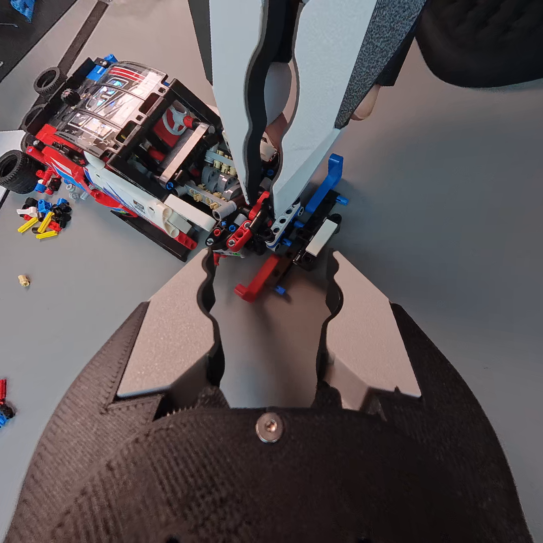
the point at <139, 151> camera distance: 6.1 in
far object the point at <108, 24> vs the point at <109, 345>: the point at <108, 24>
the point at <482, 282> depth from viewpoint: 5.4 in
real distance the point at <8, 188> to the point at <26, 420>: 9.5 in
nearer of the point at <8, 188> and the point at <438, 68>: the point at <438, 68>
measured depth of the point at <26, 420>: 7.1 in
direct distance the point at <108, 24>–the point at <109, 345>: 19.3 in
